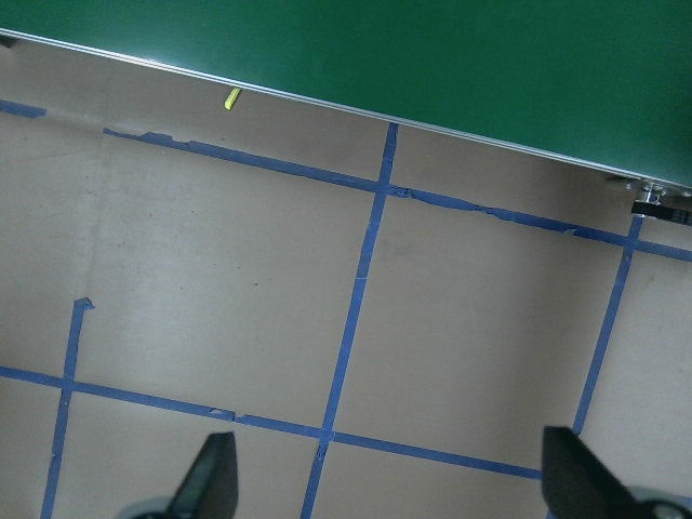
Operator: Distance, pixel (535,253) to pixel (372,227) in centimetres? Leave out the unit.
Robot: 15.5
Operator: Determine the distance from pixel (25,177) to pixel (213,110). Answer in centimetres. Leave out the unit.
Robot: 18.0
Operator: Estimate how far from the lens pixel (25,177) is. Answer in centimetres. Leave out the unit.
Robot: 44.6
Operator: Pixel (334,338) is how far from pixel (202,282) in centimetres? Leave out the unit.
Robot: 13.3
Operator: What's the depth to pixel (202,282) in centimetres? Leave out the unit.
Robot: 46.3
